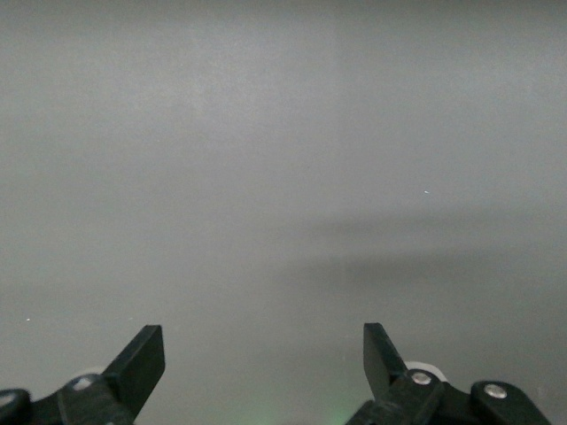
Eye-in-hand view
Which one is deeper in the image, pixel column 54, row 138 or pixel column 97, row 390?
pixel column 54, row 138
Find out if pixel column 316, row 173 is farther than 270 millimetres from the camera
yes
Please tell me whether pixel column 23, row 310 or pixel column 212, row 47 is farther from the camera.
pixel column 23, row 310
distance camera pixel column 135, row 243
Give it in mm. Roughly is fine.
~573 millimetres
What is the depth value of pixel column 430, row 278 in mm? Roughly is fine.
~576 millimetres
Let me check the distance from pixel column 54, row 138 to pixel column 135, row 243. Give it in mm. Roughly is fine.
~205 millimetres
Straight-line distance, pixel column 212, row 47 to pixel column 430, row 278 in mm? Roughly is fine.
~505 millimetres
